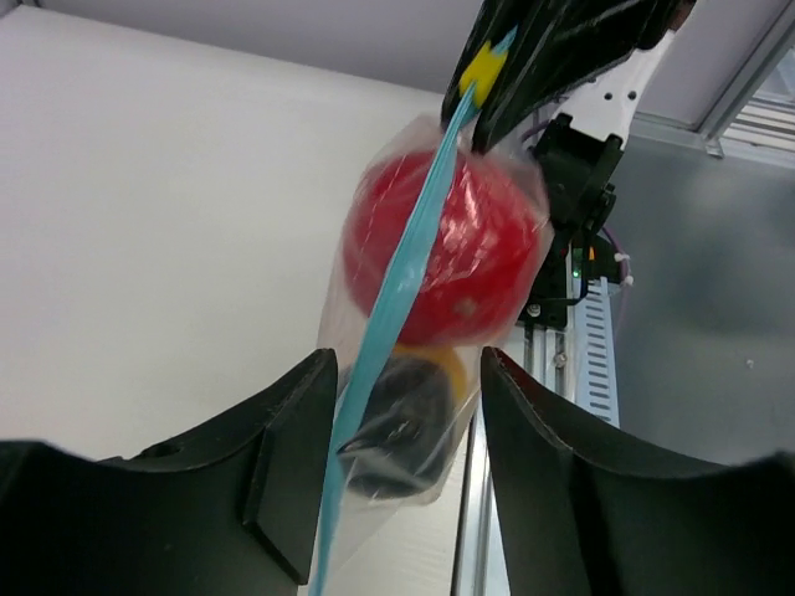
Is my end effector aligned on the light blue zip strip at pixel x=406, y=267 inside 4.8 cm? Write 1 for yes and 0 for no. 1
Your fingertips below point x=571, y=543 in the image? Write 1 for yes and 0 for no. 0
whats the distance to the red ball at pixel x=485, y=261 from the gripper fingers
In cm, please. 3.9 cm
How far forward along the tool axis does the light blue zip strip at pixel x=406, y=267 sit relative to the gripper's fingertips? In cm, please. 1.4 cm
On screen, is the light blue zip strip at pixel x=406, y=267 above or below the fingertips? above
